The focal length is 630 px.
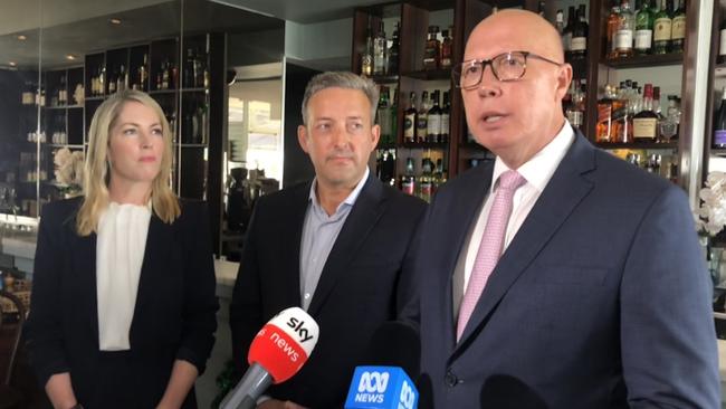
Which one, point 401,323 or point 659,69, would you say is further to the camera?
point 659,69

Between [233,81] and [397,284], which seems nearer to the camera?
[397,284]

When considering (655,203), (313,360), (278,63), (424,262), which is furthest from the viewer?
(278,63)

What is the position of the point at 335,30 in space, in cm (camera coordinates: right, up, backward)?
(-21, 134, -484)

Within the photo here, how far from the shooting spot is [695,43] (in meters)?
3.04

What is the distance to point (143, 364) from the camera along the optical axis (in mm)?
1438

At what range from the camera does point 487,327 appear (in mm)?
923

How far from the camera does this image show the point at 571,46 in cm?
342

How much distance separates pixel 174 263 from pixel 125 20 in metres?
3.58

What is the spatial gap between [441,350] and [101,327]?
2.75 ft

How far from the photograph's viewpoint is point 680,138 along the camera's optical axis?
9.92ft

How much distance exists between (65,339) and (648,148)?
2.78 meters

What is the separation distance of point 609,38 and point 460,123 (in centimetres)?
93

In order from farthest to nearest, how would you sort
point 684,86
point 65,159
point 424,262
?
point 65,159 → point 684,86 → point 424,262

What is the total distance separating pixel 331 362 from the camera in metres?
1.40

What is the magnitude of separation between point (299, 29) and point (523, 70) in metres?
4.24

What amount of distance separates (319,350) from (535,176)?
2.19 feet

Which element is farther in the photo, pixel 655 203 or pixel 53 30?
pixel 53 30

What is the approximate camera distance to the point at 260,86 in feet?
15.8

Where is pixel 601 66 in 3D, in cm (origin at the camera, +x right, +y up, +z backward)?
(126, 73, -331)

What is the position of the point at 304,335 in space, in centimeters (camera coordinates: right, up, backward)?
(-8, -17, -83)

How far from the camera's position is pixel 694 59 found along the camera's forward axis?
10.0 feet

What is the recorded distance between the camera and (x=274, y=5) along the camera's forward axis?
450 cm
